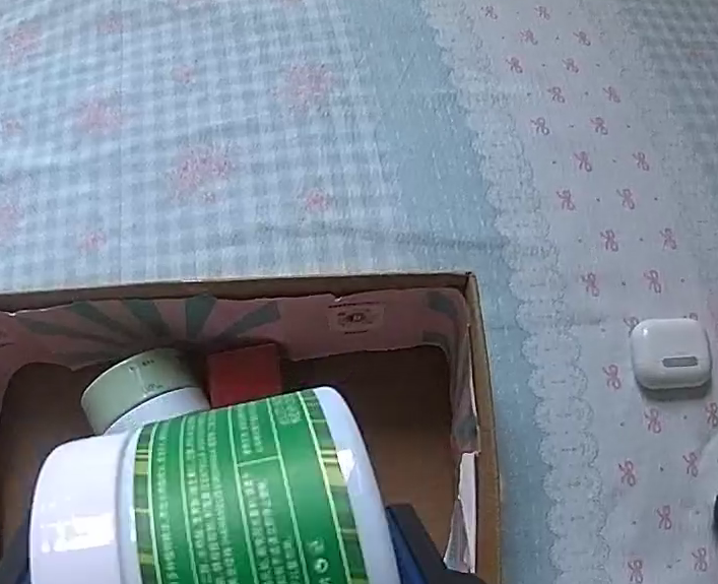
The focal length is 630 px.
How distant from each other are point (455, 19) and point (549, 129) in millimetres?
127

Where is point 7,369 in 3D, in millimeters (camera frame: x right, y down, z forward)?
(-236, 50, 371)

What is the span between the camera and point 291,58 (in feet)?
1.558

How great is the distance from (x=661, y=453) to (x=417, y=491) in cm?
16.3

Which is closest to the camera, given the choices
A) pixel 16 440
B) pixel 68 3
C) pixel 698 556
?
pixel 698 556

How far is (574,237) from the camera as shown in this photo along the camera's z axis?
408 millimetres

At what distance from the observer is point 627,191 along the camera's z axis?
0.419m

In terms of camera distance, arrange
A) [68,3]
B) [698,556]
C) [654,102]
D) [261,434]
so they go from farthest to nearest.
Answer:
1. [68,3]
2. [654,102]
3. [698,556]
4. [261,434]

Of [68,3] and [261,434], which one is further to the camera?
[68,3]

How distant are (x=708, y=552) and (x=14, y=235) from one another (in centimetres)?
54.8

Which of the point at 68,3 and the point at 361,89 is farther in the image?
the point at 68,3

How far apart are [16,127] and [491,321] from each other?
0.420 m

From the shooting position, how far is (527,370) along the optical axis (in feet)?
1.251

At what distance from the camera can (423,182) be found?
426mm

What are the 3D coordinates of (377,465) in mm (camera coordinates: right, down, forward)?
(13, 101, 359)

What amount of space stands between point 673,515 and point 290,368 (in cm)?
26.6

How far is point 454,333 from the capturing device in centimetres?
33.7

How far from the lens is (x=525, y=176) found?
0.425 meters

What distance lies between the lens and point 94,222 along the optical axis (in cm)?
42.9

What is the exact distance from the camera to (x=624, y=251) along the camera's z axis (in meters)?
0.404

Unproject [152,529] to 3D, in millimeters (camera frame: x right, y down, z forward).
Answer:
(-29, 34, 81)

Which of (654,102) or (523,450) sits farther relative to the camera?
(654,102)

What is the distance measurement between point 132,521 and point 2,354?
34.3 centimetres
